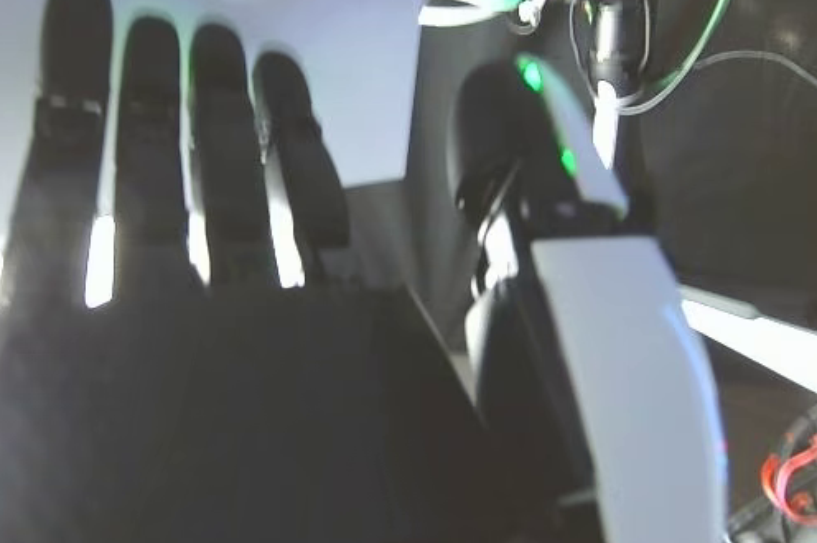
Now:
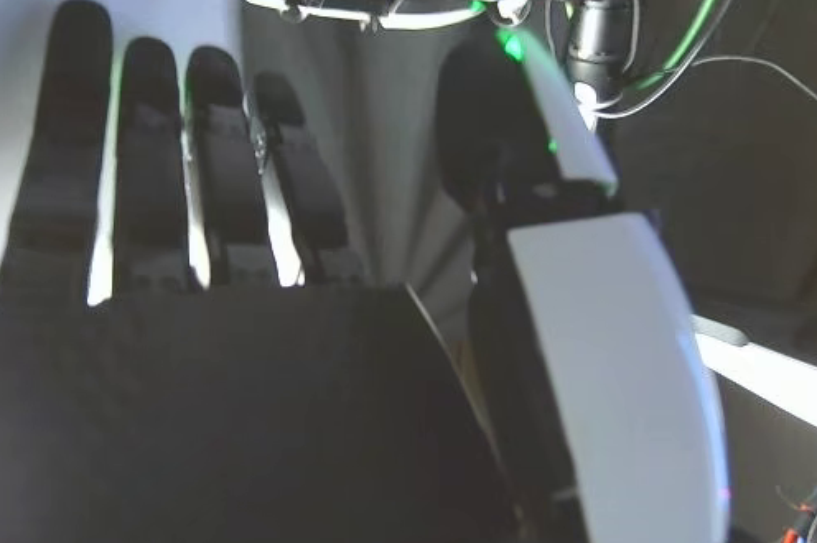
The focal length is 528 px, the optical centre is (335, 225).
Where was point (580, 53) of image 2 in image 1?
[598, 54]
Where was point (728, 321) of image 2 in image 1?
[741, 297]
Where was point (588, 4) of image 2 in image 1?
[602, 8]
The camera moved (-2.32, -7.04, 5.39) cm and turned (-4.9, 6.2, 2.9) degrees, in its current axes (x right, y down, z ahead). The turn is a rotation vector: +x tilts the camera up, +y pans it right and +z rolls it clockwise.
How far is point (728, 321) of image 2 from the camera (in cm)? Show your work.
Match in image 1: (741, 297)
Lens distortion: too large to triangulate
Depth by eye ≈ 41.3 cm
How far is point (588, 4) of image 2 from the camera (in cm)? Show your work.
Match in image 1: (602, 8)
Lens distortion: small
Without the rotation = (602, 8) rotated by (4.9, -6.2, -2.9) degrees = (531, -47)
Disparity in x = 531 − 588 = -57 px
Pixels from centre = 531 − 335 = 196 px
Depth = (focal length × move right − pixels from centre × move ahead) ÷ disparity = (528 × (-2.32) − 196 × 5.39) ÷ (-57) = (-1224.96 − 1056.44) ÷ (-57) = -2281.4 ÷ (-57) = 40.0 cm
